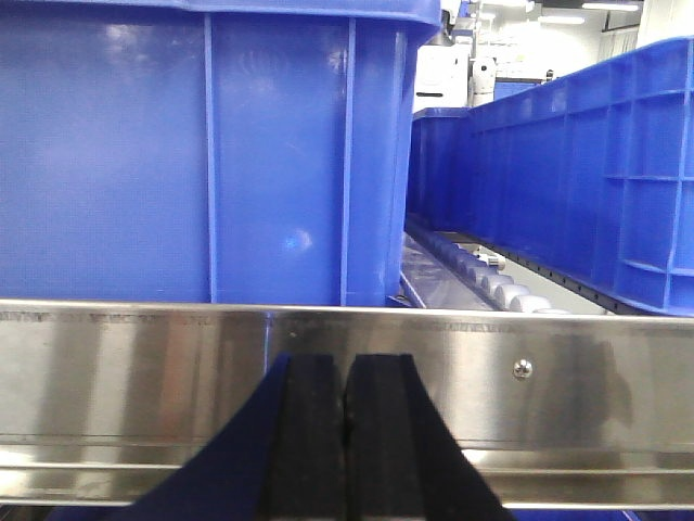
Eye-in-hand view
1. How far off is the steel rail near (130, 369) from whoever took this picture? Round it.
Roughly 25 centimetres.
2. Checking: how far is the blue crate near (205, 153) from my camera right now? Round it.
Roughly 24 centimetres.
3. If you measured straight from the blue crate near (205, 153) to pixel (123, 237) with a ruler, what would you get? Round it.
Roughly 6 centimetres.
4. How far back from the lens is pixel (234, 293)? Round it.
Roughly 26 centimetres.
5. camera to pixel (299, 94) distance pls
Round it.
Roughly 25 centimetres.
